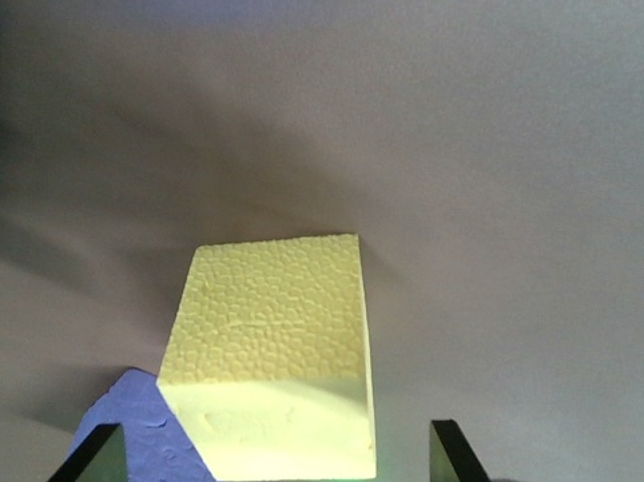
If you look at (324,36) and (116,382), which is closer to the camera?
(324,36)

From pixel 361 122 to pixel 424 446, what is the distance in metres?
0.20

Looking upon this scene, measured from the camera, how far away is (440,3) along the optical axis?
13.2 cm

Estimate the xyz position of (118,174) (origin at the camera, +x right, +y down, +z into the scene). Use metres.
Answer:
(-0.067, -0.022, 0.169)

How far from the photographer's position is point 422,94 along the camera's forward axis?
0.487 ft

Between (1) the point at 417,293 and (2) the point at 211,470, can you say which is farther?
(1) the point at 417,293

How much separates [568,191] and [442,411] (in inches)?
5.31

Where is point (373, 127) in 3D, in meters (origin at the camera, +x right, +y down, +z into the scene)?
(0.015, -0.034, 0.156)

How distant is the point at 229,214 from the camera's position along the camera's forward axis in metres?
0.18

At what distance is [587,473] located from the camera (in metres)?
0.29

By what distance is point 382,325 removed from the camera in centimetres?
21.4

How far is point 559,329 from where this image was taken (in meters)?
0.21

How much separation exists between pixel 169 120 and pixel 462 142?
90 millimetres

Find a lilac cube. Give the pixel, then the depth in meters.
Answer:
[150,467], 0.213 meters

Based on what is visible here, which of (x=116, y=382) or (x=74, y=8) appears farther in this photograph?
(x=116, y=382)

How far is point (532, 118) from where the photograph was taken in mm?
153

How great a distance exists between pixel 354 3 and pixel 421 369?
160mm

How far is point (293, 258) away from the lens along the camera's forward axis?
17.6 centimetres
